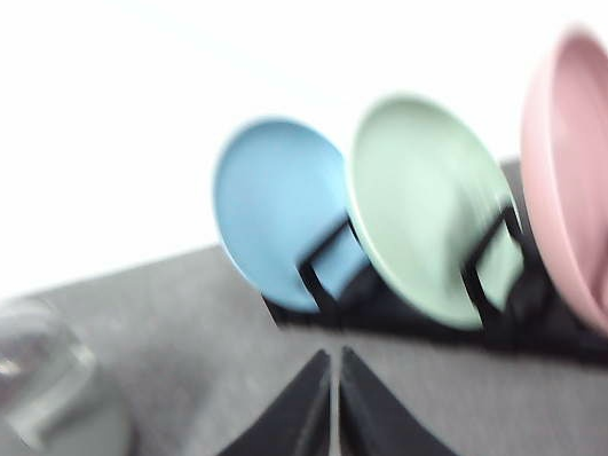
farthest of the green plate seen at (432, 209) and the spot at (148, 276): spot at (148, 276)
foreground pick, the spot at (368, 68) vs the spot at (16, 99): spot at (368, 68)
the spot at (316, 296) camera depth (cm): 50.3
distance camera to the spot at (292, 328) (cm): 54.2
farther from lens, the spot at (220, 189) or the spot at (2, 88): spot at (2, 88)
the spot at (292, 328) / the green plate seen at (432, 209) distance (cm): 19.7
